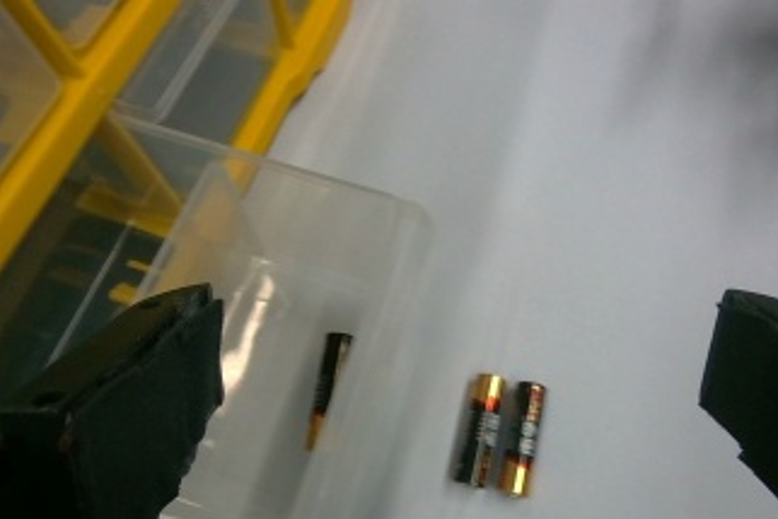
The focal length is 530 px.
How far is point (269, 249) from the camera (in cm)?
24.1
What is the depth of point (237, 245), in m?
0.223
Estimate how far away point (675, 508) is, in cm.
22.8
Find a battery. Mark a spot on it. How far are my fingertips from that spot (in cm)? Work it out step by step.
Where the fingertips would meet: at (457, 324), depth ≈ 11.4 cm
Battery: at (489, 385), depth ≈ 23.6 cm
Forward = object depth - fingertip depth = 23.6 - 11.4 = 12.2 cm
Right of the fingertips ≈ 2.5 cm
Down from the fingertips ≈ 3.5 cm
Straight-line distance = sqrt(forward^2 + right^2 + down^2) = sqrt(12.2^2 + 2.5^2 + 3.5^2) = 12.9 cm
